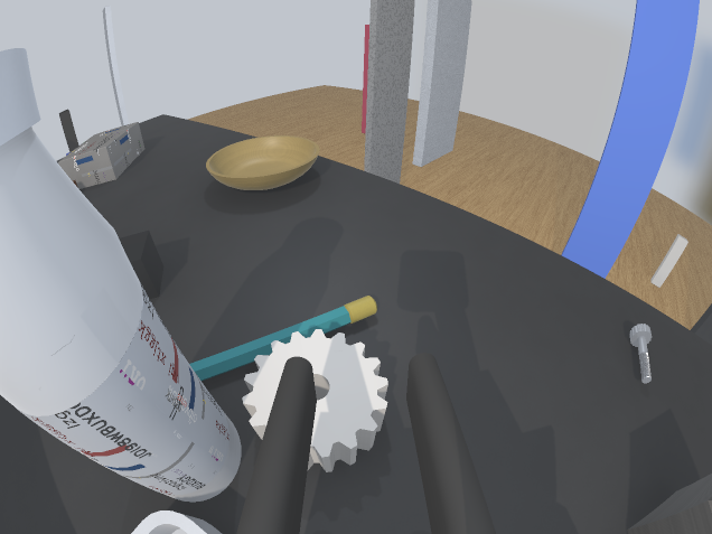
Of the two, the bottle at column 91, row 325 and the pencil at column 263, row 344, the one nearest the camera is the bottle.
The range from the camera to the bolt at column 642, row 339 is 13 centimeters.
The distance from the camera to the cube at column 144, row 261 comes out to 15 centimeters.
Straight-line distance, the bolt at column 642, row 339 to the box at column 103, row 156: 50 centimeters.
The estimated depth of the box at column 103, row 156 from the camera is 27 centimeters.
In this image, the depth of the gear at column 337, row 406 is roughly 10 centimeters.
